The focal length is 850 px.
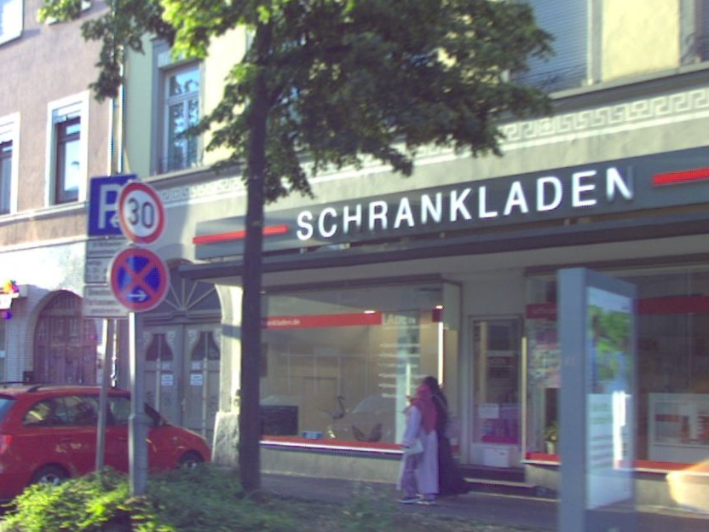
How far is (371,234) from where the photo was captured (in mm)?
12270

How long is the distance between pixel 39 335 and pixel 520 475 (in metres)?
11.2

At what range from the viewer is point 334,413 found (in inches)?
557

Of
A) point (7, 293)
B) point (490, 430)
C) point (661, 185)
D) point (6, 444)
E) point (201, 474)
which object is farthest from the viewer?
point (7, 293)

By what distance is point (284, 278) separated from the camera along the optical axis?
1383cm

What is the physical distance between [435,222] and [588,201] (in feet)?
6.28

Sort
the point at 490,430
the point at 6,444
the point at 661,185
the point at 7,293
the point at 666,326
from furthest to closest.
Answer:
the point at 7,293, the point at 666,326, the point at 490,430, the point at 661,185, the point at 6,444

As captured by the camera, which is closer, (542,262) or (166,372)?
(542,262)

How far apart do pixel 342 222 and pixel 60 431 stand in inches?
202

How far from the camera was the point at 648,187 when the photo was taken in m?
10.6

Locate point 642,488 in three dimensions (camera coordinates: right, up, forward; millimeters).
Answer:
(3569, -2764, 11475)

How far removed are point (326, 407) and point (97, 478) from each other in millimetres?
7536

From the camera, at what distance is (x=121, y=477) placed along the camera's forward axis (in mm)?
10003

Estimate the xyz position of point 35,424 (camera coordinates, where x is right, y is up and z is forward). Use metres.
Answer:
(-3.63, -1.74, 9.18)

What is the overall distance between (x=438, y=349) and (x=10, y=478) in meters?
8.63

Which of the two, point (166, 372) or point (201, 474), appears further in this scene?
point (166, 372)

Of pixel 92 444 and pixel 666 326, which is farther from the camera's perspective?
pixel 666 326

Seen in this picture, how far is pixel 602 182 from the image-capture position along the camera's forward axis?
35.5ft

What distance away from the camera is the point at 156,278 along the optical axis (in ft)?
25.0

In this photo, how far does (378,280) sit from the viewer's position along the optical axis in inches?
540

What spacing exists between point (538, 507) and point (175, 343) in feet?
25.3

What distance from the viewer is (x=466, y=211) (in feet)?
38.1

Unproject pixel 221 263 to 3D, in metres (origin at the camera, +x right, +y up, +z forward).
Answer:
(-2.09, 0.05, 13.29)
